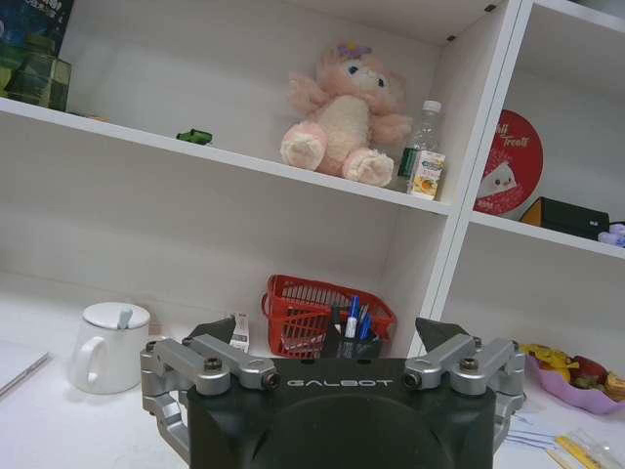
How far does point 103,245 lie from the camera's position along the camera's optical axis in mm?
822

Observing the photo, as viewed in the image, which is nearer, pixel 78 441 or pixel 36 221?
pixel 78 441

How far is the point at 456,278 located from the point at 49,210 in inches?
36.44

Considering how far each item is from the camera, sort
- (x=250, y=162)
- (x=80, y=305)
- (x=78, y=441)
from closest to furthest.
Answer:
(x=78, y=441) < (x=250, y=162) < (x=80, y=305)

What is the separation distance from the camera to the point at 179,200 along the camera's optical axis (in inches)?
32.32

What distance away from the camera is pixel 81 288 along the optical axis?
0.813 m

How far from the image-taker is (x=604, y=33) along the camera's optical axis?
626 mm

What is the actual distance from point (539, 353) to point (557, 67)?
0.620m

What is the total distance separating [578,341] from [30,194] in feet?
4.384

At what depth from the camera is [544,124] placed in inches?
33.99

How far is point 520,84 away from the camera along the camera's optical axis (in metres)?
0.842

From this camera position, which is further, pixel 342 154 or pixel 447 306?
pixel 447 306

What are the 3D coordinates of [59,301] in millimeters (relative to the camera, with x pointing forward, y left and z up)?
(735, 485, -124)

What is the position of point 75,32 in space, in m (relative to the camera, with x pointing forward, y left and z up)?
(0.749, 0.463, 0.407)

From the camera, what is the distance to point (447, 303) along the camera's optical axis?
36.35 inches

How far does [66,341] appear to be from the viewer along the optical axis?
0.603 meters

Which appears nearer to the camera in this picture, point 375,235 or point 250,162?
point 250,162

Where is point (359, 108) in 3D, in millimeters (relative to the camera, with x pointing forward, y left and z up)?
(708, -96, 239)

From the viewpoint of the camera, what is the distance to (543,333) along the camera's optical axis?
957mm

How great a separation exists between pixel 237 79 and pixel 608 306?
41.44 inches

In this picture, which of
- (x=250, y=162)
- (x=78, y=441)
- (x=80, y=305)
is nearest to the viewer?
(x=78, y=441)

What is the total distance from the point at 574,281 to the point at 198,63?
1017 mm

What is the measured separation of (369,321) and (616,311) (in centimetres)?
73.7
